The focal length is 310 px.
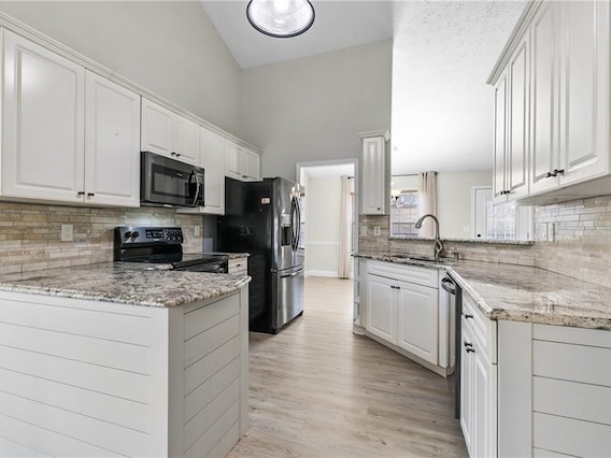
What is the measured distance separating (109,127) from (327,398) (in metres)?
2.48

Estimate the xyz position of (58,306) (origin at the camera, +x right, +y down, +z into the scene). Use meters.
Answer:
(-1.13, 0.36, 1.38)

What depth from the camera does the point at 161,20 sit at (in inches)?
130

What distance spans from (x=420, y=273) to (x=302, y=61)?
3486mm

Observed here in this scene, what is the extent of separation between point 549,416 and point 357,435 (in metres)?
1.08

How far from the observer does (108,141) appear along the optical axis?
2.17 meters

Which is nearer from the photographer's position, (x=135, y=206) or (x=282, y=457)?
(x=282, y=457)

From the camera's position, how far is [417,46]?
4.01m

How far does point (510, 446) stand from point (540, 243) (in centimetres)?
175

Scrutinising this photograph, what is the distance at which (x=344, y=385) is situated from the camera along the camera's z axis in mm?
2397

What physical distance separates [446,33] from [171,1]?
3.18 m

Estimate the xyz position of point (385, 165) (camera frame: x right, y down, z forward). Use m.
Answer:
(0.98, -0.79, 3.89)

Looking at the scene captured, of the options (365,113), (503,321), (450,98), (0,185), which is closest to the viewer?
(503,321)

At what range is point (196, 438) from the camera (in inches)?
54.0

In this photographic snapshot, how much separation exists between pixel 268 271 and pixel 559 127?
2.86m

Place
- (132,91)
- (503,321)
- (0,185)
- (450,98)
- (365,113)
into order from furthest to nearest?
1. (450,98)
2. (365,113)
3. (132,91)
4. (0,185)
5. (503,321)

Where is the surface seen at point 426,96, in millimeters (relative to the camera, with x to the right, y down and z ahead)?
(1909, -2109, 5044)

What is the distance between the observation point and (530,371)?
106 cm

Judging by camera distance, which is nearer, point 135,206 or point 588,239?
point 588,239

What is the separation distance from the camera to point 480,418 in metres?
1.30

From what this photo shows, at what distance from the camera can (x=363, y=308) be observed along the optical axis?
3.46 meters

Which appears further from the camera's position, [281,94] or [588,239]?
[281,94]

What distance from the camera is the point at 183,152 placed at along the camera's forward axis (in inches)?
118
